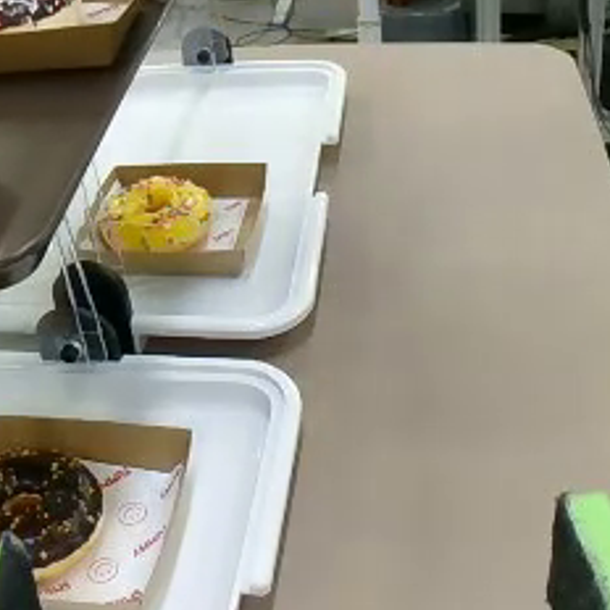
If some code reports x(the dark sprinkled donut located at (40,495)) < x(the yellow donut located at (164,214)) for this photo, which way across the image, left or right, does its x-axis run? Answer: Right
If I put my fingers on the right side of the yellow donut located at (164,214), from the camera's view, are they between the yellow donut located at (164,214) and the dark sprinkled donut located at (40,495)? Answer: No
Discarding the one that sits lower in the picture, which of the dark sprinkled donut located at (40,495) or the yellow donut located at (164,214) is kept? Answer: The yellow donut
